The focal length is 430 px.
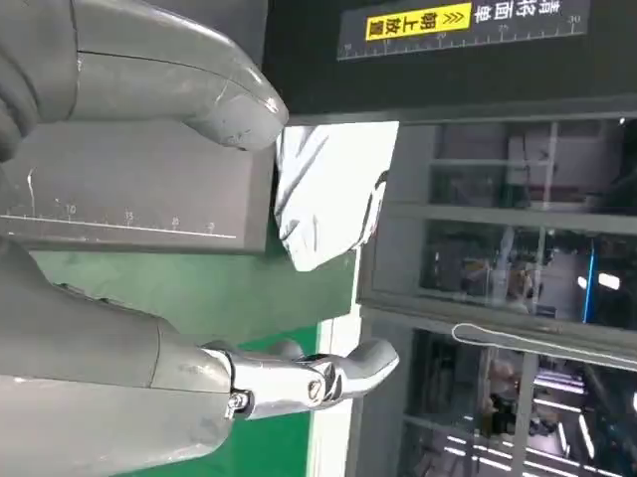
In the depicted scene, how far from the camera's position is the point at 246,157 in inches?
17.77

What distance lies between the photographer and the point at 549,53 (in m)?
0.330

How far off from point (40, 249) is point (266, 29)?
318mm

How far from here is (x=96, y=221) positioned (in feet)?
0.990

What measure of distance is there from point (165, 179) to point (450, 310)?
222.4cm

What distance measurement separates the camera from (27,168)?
0.837 ft

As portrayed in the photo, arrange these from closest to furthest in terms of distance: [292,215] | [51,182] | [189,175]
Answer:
1. [51,182]
2. [189,175]
3. [292,215]

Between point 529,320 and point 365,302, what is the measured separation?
33.38 inches

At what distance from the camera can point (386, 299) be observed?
254.1cm

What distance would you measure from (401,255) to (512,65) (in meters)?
2.270

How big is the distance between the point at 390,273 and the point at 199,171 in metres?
2.282

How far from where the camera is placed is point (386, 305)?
8.234ft

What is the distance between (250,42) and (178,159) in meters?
0.158

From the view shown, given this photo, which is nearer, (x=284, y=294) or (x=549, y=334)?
(x=284, y=294)

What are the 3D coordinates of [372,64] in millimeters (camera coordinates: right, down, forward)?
(48, -159, 396)

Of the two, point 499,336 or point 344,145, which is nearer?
point 344,145

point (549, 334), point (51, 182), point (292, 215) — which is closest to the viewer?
point (51, 182)

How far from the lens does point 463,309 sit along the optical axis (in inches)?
92.45

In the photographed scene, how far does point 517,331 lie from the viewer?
7.167ft

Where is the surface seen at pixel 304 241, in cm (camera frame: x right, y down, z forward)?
(-2.0, 0.4, 55.0)

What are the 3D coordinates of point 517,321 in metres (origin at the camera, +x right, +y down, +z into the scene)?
(0.985, 0.416, 2.216)

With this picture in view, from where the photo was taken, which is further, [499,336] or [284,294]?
[499,336]

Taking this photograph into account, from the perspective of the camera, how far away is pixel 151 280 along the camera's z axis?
0.397m
